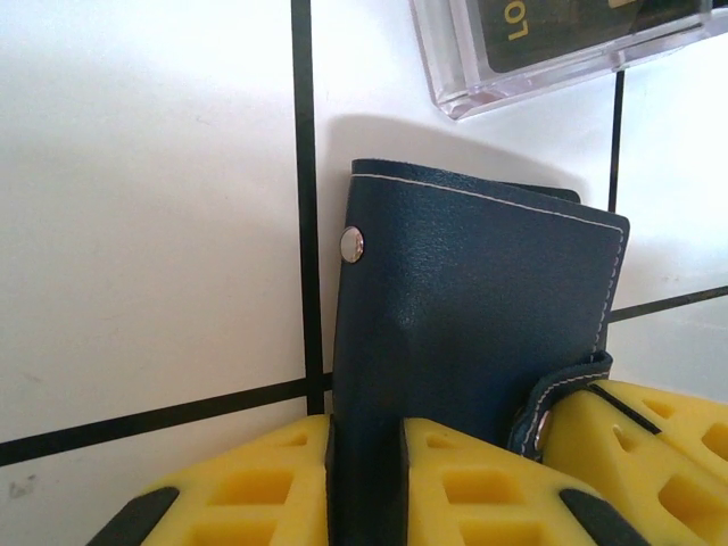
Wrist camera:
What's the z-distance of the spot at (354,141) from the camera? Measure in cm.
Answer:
9.2 cm
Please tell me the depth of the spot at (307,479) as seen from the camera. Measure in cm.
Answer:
6.7 cm
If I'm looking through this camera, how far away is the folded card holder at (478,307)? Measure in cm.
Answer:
8.9 cm
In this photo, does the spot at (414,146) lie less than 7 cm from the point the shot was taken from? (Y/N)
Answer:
N
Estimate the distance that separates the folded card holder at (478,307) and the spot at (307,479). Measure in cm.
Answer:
4.5 cm
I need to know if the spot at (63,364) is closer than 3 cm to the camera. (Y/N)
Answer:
N
